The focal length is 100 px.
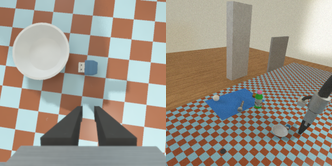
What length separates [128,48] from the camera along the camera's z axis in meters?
0.151

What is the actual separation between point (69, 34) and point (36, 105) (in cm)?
11.7

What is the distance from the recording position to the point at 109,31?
15.4cm

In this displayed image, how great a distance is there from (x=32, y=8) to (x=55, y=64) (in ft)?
0.320

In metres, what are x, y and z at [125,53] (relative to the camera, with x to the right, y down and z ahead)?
(0.062, -0.043, 0.151)

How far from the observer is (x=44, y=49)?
0.157 meters

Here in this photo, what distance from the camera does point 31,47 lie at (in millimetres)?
159

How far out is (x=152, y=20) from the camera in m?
0.150

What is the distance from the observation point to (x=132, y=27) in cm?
15.2

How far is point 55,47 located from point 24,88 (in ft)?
0.250

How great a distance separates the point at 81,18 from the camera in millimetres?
159

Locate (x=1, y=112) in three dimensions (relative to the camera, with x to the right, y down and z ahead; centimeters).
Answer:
(-12.1, 4.4, 16.2)

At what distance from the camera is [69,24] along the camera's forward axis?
16.0 centimetres

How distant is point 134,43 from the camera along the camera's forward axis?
5.91 inches

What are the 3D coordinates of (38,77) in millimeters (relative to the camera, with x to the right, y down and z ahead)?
(-59, -7, 142)
